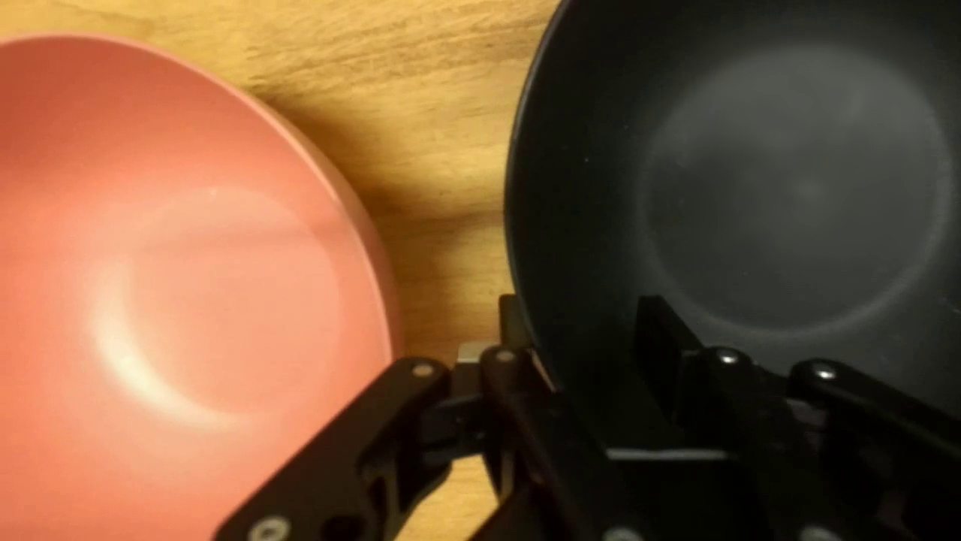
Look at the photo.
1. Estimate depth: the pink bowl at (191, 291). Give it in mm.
215 mm
